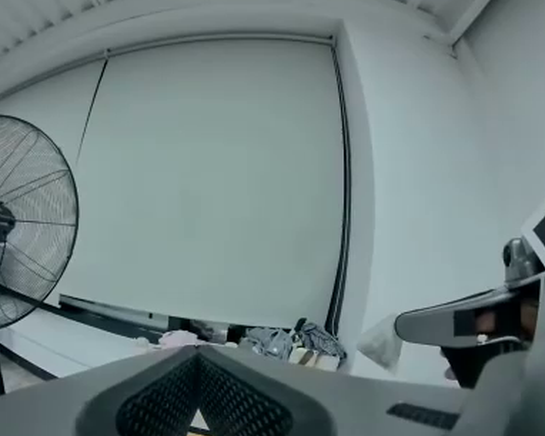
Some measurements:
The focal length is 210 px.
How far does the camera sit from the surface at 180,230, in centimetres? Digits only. 111.3
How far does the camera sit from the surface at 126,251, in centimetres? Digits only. 104.2
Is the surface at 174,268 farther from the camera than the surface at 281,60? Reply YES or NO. NO.
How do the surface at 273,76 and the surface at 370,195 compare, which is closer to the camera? surface at 370,195
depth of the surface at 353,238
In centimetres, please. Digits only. 121.9
